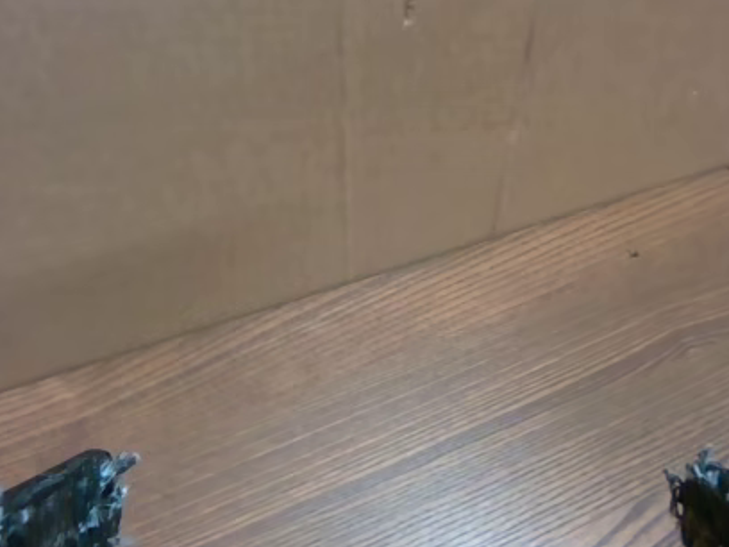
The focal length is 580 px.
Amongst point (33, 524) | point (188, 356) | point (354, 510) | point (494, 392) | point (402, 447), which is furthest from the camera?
point (188, 356)

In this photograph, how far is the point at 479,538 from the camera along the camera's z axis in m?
0.37

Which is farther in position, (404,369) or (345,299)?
(345,299)

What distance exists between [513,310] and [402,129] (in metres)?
0.18

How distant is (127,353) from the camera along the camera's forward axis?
469 mm

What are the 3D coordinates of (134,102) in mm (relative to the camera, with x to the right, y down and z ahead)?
(-128, -95, 336)

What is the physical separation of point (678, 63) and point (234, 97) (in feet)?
1.23

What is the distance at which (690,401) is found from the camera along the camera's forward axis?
42.7 centimetres

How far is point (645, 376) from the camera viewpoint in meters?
0.44

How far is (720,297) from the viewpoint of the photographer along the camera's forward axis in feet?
1.62

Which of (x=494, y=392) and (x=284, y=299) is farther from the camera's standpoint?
(x=284, y=299)

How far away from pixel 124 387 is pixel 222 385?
0.07 meters

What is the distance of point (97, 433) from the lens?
425 mm

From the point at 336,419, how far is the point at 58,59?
0.922 ft

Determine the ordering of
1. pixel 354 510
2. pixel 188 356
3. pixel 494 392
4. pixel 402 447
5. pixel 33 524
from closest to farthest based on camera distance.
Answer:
pixel 33 524 < pixel 354 510 < pixel 402 447 < pixel 494 392 < pixel 188 356

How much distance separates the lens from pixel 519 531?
369mm

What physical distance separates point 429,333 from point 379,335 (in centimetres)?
4.1

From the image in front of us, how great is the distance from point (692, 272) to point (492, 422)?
25.4 centimetres

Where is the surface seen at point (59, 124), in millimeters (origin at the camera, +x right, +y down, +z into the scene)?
(-165, -81, 329)

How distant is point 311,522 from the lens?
37.9 cm

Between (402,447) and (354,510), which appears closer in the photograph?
(354,510)

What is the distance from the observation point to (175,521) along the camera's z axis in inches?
15.04

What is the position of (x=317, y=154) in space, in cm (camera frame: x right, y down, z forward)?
(-3.2, -8.2, 40.6)
